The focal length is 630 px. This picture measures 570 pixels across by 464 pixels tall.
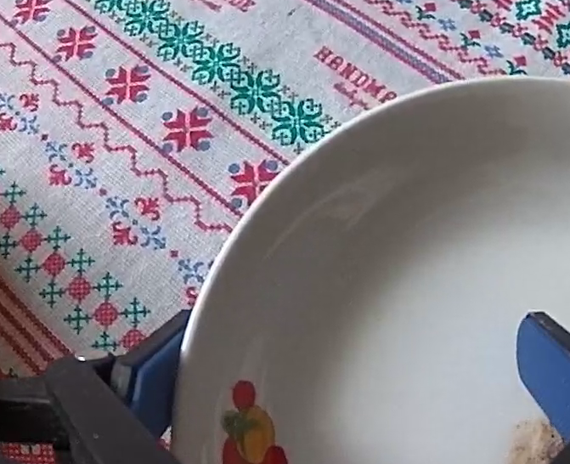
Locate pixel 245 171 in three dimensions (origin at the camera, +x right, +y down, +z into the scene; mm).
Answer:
(-12, -18, 187)

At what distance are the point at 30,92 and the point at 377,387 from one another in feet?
0.478

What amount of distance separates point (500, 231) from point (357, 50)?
0.268ft

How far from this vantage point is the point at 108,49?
0.205m

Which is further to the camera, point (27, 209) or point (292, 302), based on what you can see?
point (27, 209)

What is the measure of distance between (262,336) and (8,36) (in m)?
0.150

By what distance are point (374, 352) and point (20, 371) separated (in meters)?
0.097

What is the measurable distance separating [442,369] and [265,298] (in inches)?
1.85

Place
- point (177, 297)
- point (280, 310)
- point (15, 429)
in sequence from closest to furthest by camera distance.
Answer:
1. point (15, 429)
2. point (280, 310)
3. point (177, 297)

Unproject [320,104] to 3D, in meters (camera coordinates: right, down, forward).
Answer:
(0.011, -0.040, 0.195)

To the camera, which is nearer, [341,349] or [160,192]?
[341,349]

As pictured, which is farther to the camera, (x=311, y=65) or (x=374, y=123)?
(x=311, y=65)

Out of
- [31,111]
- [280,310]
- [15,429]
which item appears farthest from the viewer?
[31,111]

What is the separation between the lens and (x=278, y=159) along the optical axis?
0.188 meters

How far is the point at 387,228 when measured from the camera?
15.6 cm

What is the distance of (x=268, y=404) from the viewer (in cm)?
14.1

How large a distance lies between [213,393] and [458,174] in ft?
0.267

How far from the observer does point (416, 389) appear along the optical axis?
14.8 cm

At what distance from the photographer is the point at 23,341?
0.552 feet

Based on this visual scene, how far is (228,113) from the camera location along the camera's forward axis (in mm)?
194

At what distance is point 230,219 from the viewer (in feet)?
0.594

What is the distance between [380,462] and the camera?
14.2 cm

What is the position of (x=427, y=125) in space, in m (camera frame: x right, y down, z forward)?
(0.035, -0.026, 0.152)
